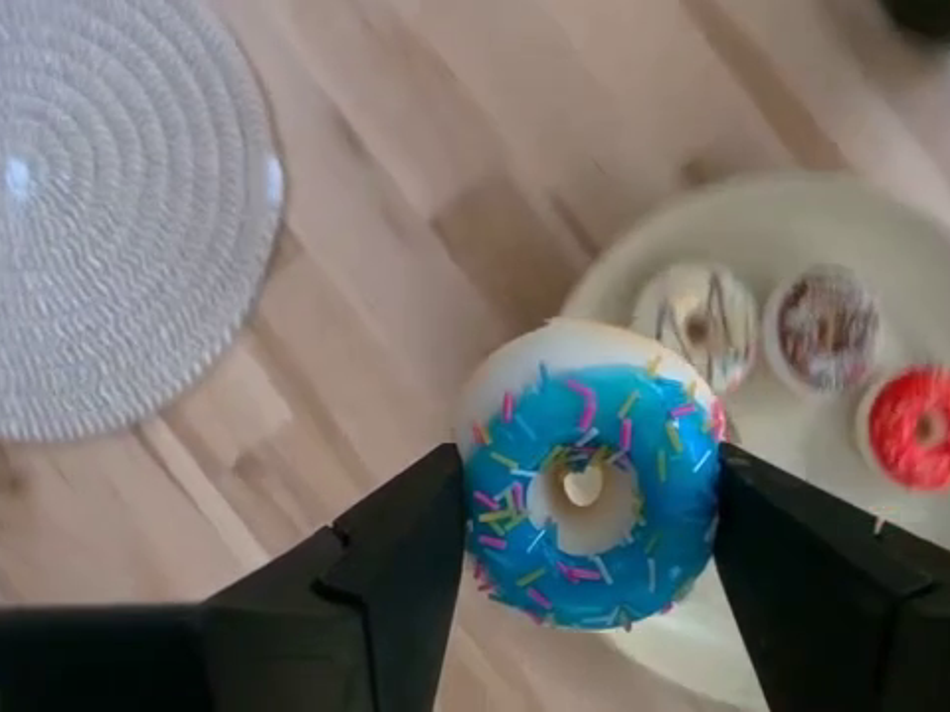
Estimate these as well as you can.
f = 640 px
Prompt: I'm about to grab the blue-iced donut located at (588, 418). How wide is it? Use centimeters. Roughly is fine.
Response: Somewhere near 4 cm.

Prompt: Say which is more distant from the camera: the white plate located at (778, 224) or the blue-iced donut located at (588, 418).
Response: The white plate is further.

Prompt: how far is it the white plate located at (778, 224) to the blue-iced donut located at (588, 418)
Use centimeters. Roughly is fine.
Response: I'd say 19 cm.

